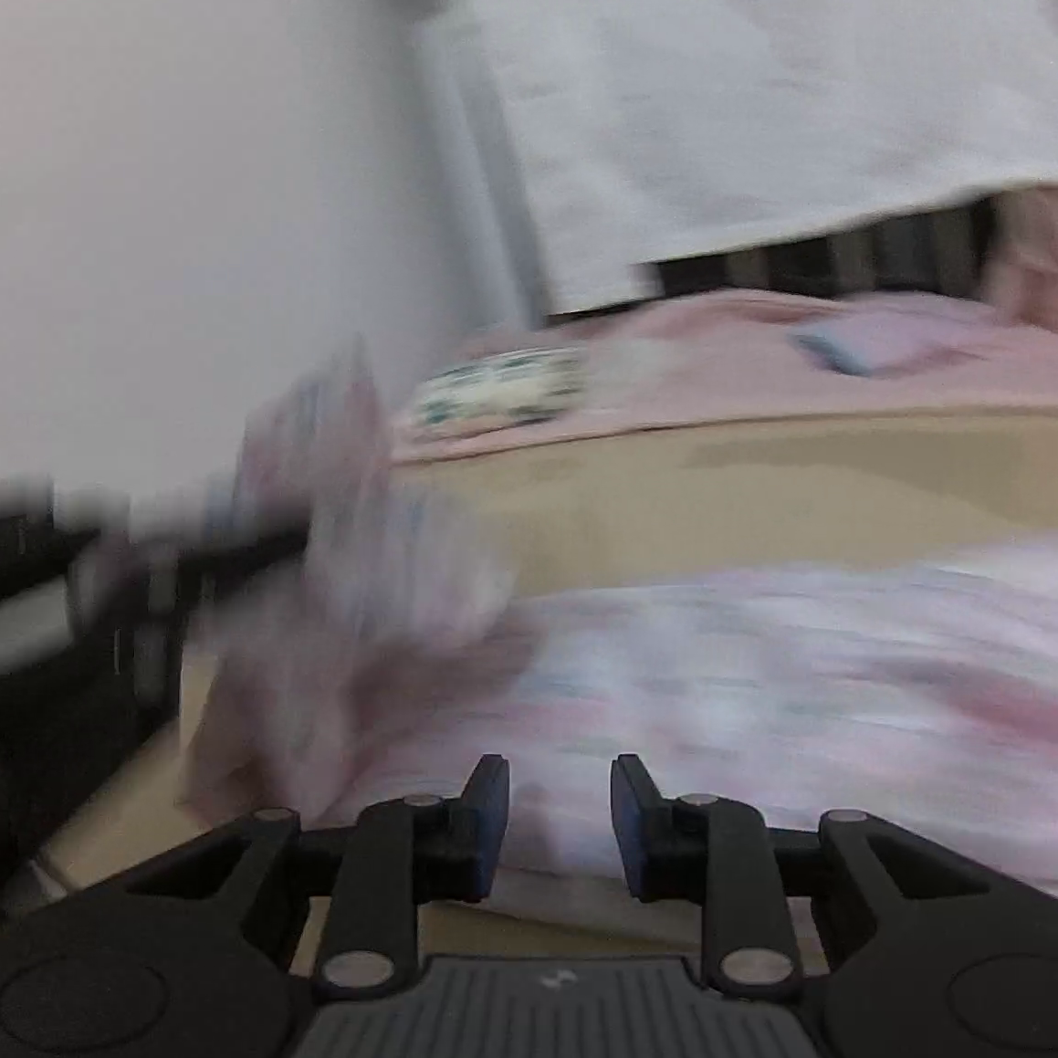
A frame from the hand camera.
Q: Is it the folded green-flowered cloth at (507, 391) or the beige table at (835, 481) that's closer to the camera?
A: The beige table is closer.
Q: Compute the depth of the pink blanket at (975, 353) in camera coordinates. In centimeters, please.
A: Close to 53.0 centimeters.
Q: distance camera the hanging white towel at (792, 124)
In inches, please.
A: About 22.3 inches from the camera.
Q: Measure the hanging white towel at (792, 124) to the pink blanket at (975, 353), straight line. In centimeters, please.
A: Roughly 31.6 centimeters in a straight line.
